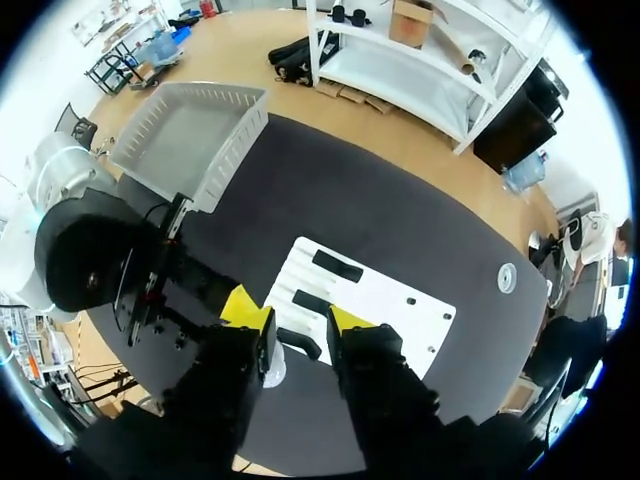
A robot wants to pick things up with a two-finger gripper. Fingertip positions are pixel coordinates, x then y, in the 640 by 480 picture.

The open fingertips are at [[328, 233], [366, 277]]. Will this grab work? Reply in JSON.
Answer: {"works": false, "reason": "slips"}

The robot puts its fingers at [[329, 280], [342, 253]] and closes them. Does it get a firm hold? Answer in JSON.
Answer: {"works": true}

